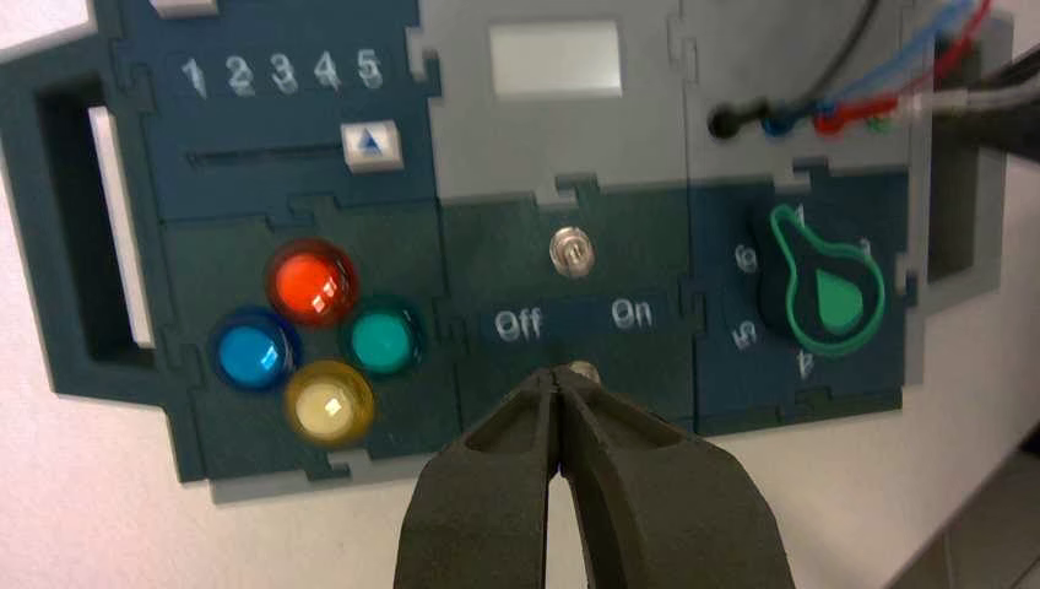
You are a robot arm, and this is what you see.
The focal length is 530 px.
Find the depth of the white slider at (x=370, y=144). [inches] Roughly 7.2 in
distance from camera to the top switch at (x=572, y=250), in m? Roughly 0.211 m
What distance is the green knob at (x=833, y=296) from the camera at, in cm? Roughly 20.6 cm
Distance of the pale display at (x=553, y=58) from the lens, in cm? Roughly 20.0 cm
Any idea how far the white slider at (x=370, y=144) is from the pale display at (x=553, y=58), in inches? Roughly 3.0 in
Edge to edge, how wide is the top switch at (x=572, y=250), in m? Roughly 0.018 m
